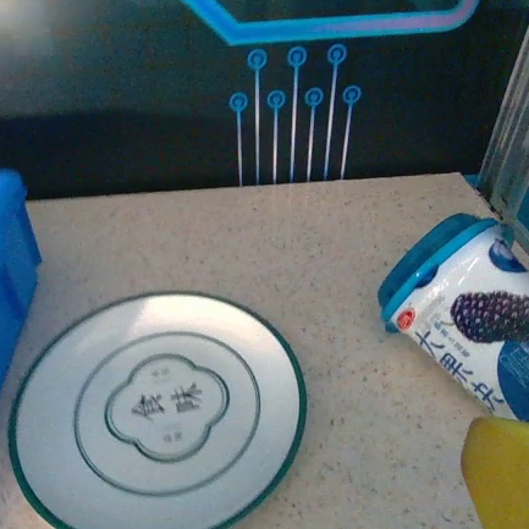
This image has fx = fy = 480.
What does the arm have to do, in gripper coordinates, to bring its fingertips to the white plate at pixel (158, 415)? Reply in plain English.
Shift 40 millimetres to the left, 145 millimetres down and 160 millimetres forward.
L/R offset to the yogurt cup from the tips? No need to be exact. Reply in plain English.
For the yogurt cup: 153 millimetres to the right.
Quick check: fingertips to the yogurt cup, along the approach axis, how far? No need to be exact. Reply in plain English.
158 millimetres.
